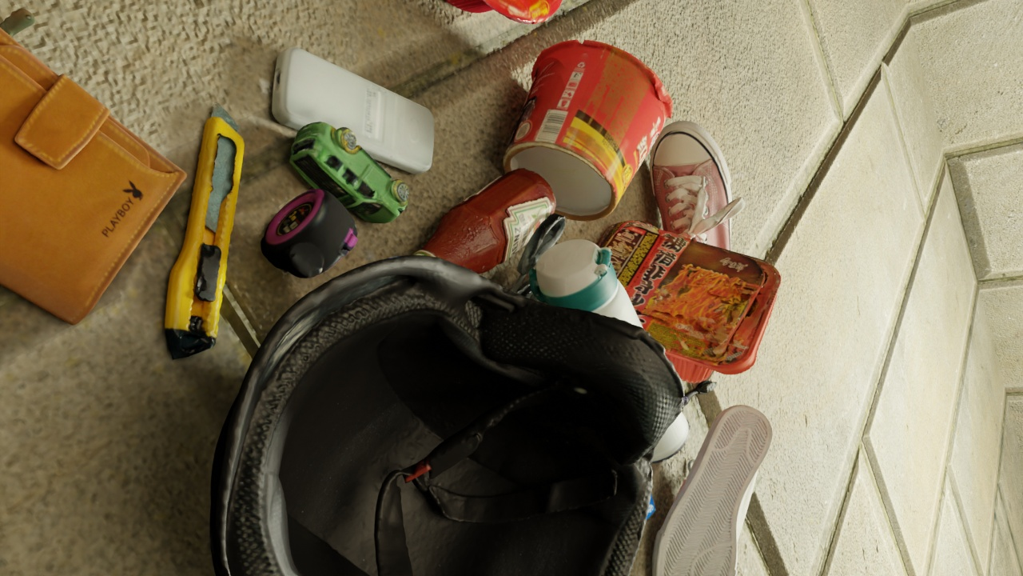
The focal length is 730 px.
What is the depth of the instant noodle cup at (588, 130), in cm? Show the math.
Edges: (642, 62), (556, 211)
Real size across the view ≈ 15.6 cm
Size in pixels = √((642 − 556)² + (211 − 62)²) = 172 px
Distance from the camera = focal length × real size ÷ size in pixels = 730 × 15.6 ÷ 172 = 66.2 cm
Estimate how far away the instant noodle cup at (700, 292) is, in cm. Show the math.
Edges: (599, 242), (775, 297)
Real size across the view ≈ 18.5 cm
Size in pixels = √((775 − 599)² + (297 − 242)²) = 184 px
Distance from the camera = focal length × real size ÷ size in pixels = 730 × 18.5 ÷ 184 = 73.4 cm
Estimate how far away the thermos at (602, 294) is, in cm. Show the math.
Edges: (550, 247), (687, 440)
Real size across the view ≈ 20.6 cm
Size in pixels = √((687 − 550)² + (440 − 247)²) = 237 px
Distance from the camera = focal length × real size ÷ size in pixels = 730 × 20.6 ÷ 237 = 63.5 cm
